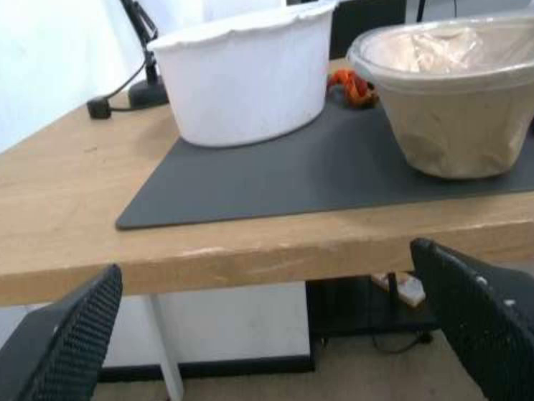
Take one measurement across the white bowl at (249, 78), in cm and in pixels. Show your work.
Real span ≈ 17.7 cm
Edges: (168, 96), (327, 61)
Span in pixels = √((327 - 168)² + (96 - 61)²) = 163 px
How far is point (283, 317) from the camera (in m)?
1.084
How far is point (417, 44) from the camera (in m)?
0.320
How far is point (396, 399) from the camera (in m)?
1.004
